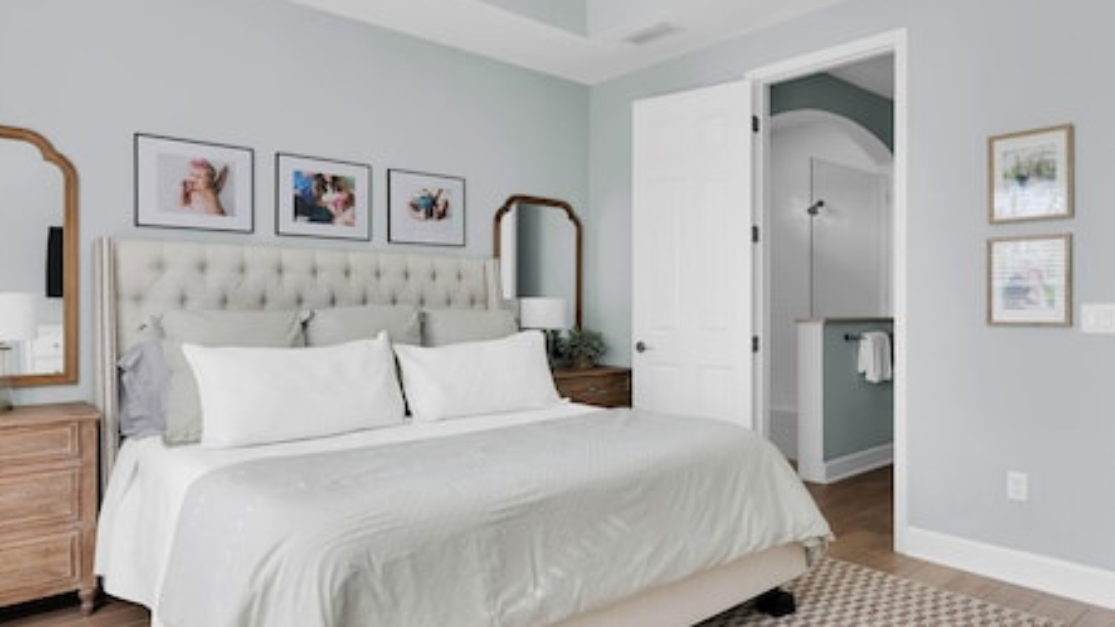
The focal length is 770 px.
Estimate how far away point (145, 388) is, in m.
3.055
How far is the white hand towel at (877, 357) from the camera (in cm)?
517.6
